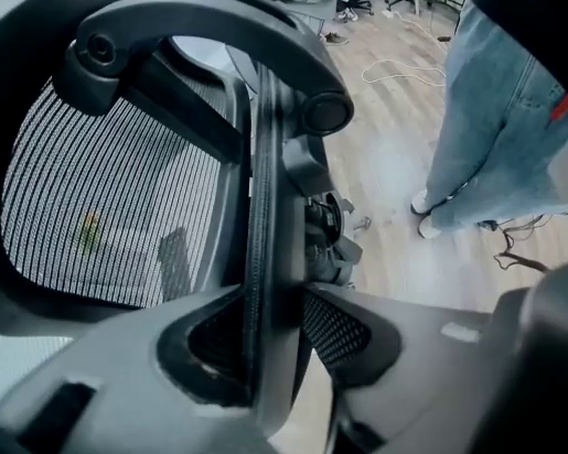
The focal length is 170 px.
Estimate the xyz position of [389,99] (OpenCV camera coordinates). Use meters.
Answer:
(0.820, -0.917, 0.924)

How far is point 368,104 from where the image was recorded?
3.298ft

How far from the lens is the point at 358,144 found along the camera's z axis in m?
1.03

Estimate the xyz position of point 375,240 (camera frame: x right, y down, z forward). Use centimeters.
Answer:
(53.0, 8.8, 91.8)

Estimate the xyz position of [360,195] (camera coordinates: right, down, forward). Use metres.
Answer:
(0.483, -0.190, 0.997)

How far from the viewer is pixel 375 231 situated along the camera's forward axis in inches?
36.40

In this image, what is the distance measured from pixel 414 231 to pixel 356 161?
0.57 m

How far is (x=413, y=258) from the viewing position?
0.80 meters

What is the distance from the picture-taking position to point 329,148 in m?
1.14

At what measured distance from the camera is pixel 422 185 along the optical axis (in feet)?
2.65

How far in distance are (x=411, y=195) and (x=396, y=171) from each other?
0.18 meters

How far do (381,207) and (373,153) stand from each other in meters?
0.37

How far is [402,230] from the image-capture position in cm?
85.0

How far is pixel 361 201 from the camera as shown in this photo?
0.99m

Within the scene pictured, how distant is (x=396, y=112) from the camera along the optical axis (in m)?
0.90
